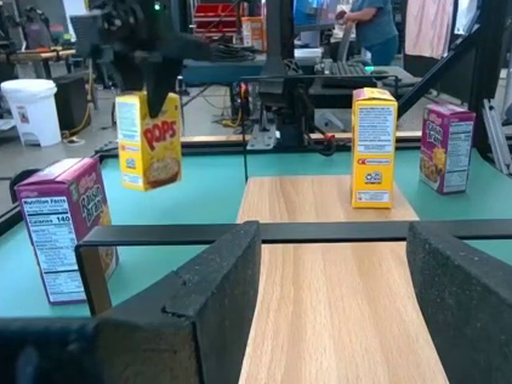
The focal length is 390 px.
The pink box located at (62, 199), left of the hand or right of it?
left
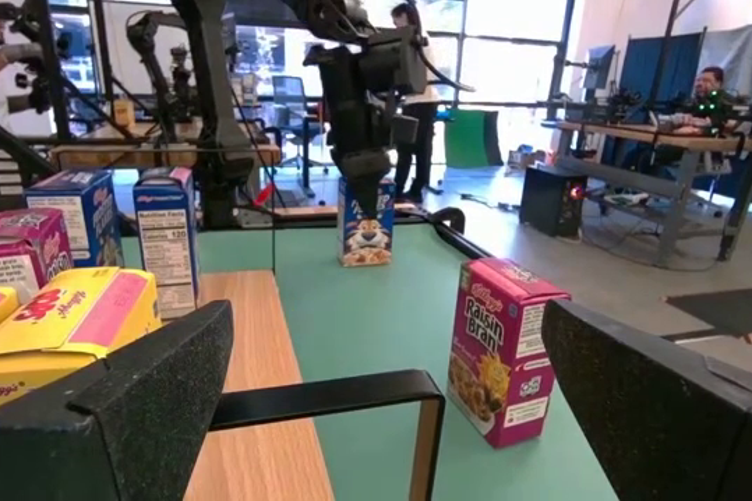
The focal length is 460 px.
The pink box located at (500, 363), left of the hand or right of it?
right
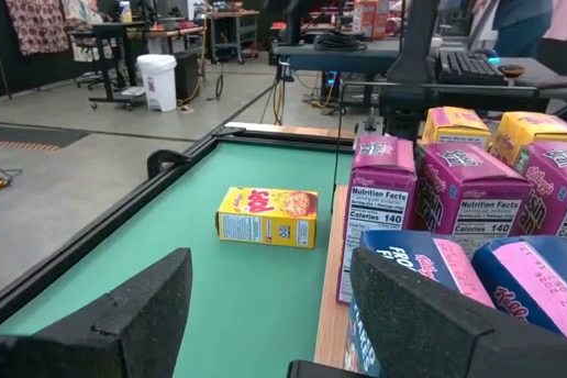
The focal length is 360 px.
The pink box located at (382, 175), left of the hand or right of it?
right
